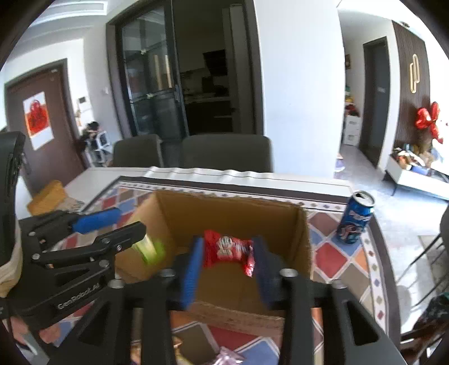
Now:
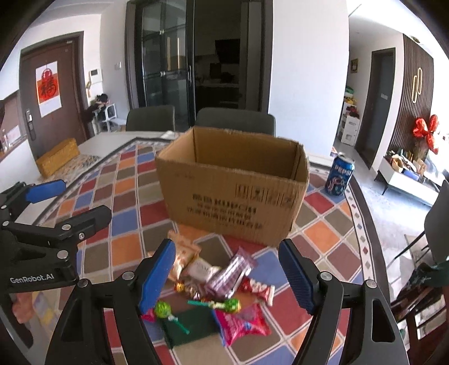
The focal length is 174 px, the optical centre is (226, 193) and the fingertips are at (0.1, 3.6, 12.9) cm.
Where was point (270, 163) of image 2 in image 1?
[262, 231]
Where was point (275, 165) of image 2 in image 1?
[270, 233]
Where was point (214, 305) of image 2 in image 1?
out of view
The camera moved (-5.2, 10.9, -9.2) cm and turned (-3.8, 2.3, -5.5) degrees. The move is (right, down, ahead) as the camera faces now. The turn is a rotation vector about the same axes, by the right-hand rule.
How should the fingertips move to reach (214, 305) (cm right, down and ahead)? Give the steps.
In image 1: out of view, so can't triangulate
Depth by eye ≈ 19.6 cm
Right of the camera ≈ -1.7 cm
Down from the camera ≈ 14.8 cm
Offset = (right, down, depth) - fingertips = (-1.7, 14.8, 19.6) - (0.1, 3.6, 12.9) = (-1.8, 11.2, 6.7) cm
Would the fingertips close on that exact spot? no
